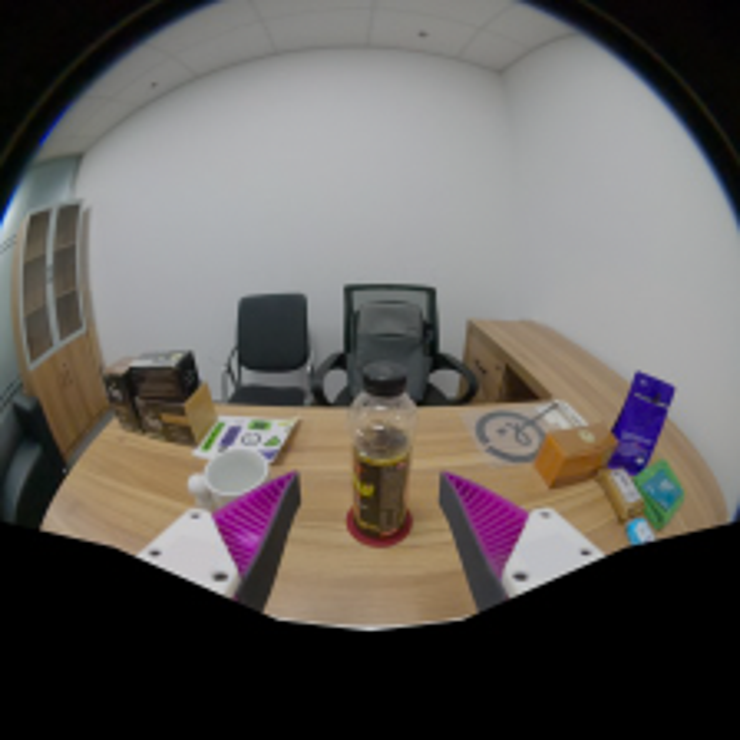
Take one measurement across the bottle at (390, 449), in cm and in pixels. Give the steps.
Actual span ≈ 5.1 cm
Edge pixels: (355, 449), (411, 449)
Span in the image = 411 - 355 = 56 px
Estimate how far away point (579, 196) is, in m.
0.87
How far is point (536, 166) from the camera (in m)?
1.12
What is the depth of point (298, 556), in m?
0.30
